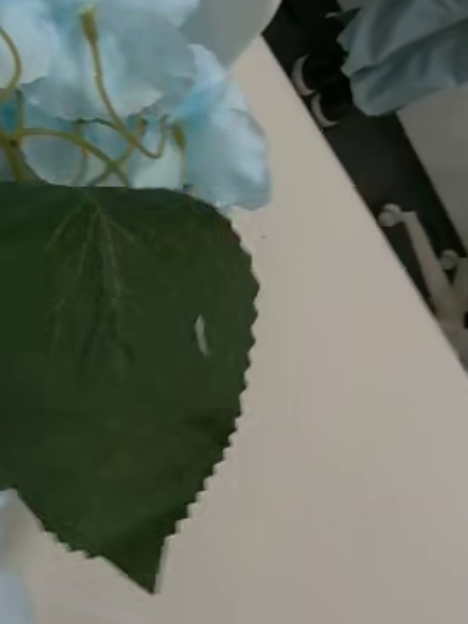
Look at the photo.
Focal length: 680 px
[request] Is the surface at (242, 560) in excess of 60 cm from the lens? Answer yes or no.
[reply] No.
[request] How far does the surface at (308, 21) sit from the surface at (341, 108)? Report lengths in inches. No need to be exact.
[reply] From the surface at (341, 108) to the surface at (308, 21) it is 10 in.
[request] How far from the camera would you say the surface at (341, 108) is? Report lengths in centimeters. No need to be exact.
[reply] Seen from the camera, the surface at (341, 108) lies at a depth of 182 cm.
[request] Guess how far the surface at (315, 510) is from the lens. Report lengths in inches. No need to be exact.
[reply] The surface at (315, 510) is at a depth of 15 in.
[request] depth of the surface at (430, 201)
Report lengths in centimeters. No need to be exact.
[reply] The surface at (430, 201) is at a depth of 225 cm.
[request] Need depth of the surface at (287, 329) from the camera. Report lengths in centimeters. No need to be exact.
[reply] The estimated depth of the surface at (287, 329) from the camera is 39 cm.
